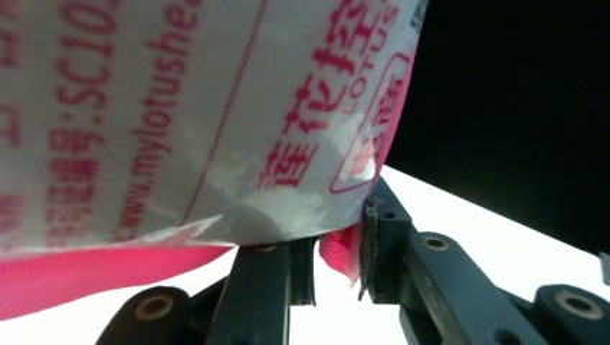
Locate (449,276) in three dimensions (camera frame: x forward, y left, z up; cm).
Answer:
(6.3, -3.0, -2.2)

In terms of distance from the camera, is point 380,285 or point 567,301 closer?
point 567,301

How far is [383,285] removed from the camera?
0.08 m

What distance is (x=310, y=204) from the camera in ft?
0.23

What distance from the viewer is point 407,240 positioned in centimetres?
7.7

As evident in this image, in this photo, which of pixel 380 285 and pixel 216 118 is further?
pixel 380 285

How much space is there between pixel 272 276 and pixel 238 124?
0.03 metres

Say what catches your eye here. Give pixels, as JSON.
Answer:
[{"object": "bag", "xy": [180, 108]}]

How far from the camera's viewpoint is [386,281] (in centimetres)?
8.2

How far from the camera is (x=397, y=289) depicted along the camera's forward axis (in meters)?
0.08

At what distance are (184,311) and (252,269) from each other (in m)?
0.01

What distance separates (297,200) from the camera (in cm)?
6.7

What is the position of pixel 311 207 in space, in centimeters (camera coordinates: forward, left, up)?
(7.0, -0.2, -0.8)

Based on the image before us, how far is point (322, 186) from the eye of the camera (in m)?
0.07

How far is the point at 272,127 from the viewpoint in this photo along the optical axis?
0.05m

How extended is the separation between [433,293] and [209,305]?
0.05 meters
